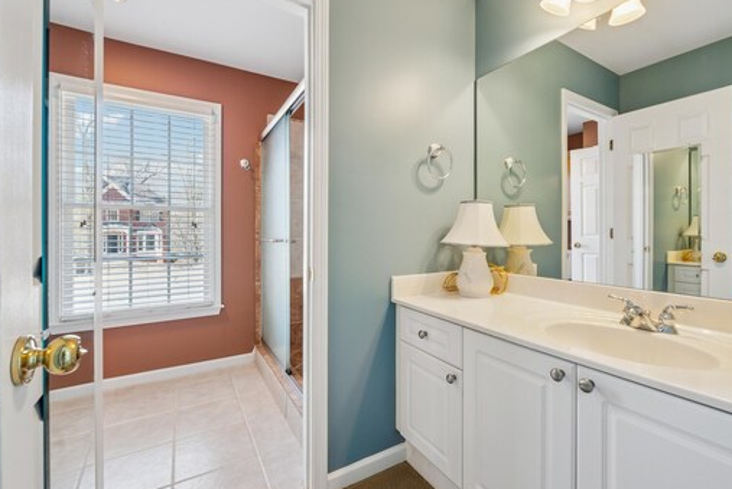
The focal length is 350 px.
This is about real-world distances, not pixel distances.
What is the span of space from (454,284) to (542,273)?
436mm

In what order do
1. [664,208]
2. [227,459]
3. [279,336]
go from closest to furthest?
[664,208] → [227,459] → [279,336]

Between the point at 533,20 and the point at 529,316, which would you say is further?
the point at 533,20

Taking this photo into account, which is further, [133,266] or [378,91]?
[133,266]

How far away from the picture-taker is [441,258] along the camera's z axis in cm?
183

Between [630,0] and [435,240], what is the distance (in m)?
1.24

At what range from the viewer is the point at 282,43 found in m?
2.56

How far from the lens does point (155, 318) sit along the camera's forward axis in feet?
9.08

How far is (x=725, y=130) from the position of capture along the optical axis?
1.04 metres

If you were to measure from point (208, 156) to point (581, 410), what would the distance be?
9.73 feet

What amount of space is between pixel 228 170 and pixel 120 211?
80cm

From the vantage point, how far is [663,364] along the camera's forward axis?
1.03 m

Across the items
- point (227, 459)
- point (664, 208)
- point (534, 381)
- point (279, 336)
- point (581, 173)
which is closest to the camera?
point (534, 381)

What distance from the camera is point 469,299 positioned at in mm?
1628

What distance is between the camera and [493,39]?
1809 mm

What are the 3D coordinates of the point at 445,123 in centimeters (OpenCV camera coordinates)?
(43, -64, 182)

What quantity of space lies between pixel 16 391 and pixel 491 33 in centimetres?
218

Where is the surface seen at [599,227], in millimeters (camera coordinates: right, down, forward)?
(1017, -74, 1424)

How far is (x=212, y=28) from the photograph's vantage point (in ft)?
7.92

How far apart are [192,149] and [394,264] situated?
6.84ft

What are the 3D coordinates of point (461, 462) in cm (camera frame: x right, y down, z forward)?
(37, 82, 128)

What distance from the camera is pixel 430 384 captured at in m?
1.43

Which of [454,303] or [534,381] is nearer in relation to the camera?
[534,381]
